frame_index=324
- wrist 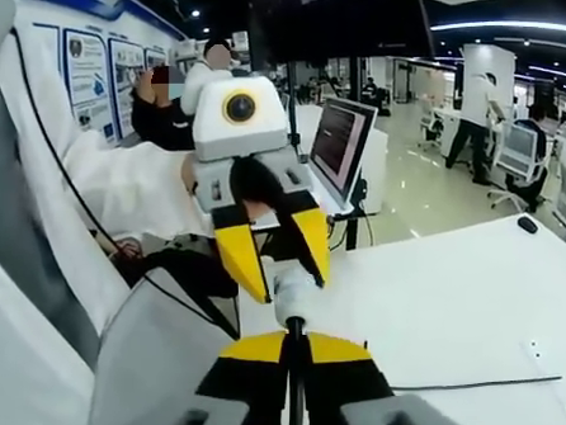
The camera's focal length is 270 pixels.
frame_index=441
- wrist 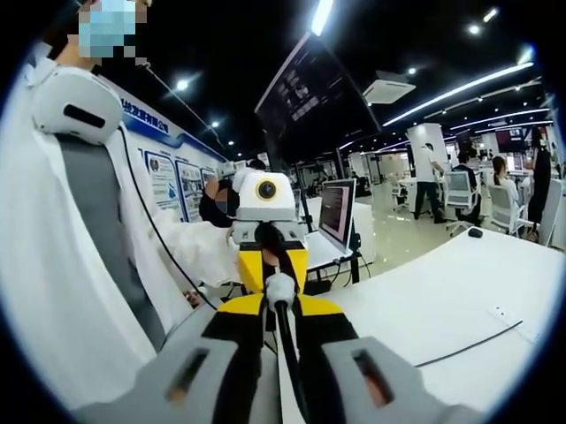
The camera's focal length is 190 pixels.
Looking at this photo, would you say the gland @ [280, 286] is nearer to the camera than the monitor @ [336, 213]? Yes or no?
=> Yes
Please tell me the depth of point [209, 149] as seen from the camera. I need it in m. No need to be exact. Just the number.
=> 3.73
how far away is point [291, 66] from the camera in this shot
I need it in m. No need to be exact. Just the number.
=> 0.48
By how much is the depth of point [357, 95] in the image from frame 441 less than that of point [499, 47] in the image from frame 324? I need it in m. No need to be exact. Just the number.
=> 3.08
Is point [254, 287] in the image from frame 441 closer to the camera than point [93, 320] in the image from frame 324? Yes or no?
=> Yes
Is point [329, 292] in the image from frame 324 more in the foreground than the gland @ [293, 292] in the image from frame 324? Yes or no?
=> No
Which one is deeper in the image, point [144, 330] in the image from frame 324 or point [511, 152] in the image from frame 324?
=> point [511, 152] in the image from frame 324
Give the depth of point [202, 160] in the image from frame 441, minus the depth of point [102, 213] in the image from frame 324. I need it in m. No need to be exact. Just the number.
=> 3.05
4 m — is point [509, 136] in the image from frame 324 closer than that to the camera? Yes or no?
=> Yes
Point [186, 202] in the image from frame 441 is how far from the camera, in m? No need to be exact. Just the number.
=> 2.45
